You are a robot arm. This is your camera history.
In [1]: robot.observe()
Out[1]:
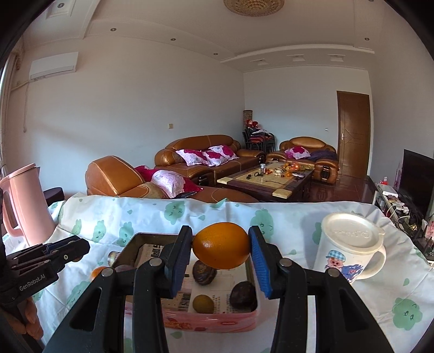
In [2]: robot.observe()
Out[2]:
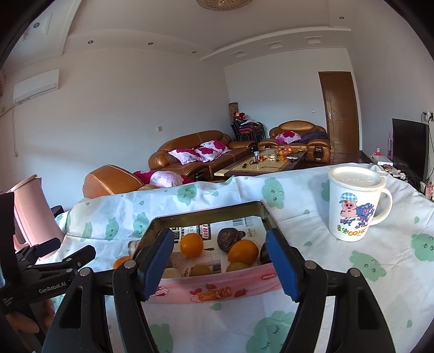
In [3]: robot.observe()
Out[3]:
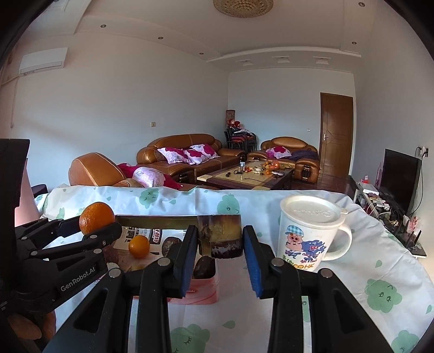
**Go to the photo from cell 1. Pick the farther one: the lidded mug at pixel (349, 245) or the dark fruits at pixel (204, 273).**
The dark fruits.

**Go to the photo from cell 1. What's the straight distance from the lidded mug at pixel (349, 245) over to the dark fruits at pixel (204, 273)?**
0.19 meters.

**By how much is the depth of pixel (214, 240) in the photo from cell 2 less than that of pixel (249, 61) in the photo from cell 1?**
2.99 meters.

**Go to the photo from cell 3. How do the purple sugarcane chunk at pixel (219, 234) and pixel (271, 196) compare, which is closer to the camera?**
The purple sugarcane chunk at pixel (219, 234).

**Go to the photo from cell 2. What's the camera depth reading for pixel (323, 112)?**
3.16 meters.

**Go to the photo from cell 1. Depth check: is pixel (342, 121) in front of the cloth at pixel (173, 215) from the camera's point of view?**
No.

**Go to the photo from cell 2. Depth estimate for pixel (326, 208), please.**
0.27 meters.

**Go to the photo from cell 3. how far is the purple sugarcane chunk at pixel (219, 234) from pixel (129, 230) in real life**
0.26 meters.

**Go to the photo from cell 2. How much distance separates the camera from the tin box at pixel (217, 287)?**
0.15 meters.

